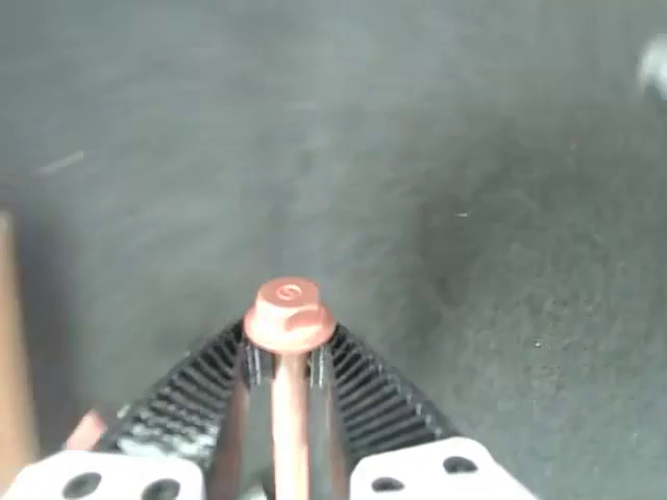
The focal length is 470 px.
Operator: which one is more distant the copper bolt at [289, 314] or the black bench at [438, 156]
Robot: the black bench
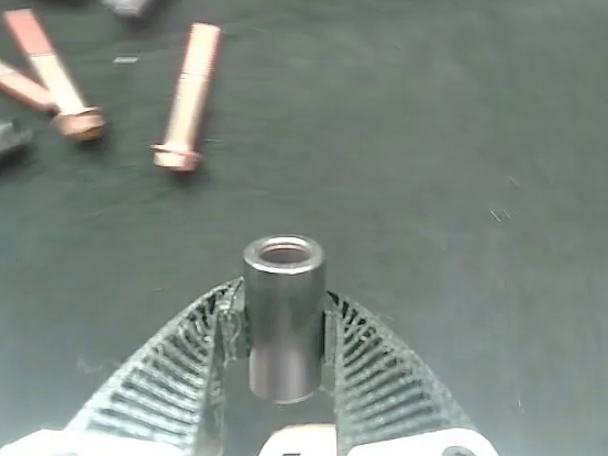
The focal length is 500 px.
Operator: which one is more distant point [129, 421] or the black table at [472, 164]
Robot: the black table at [472, 164]
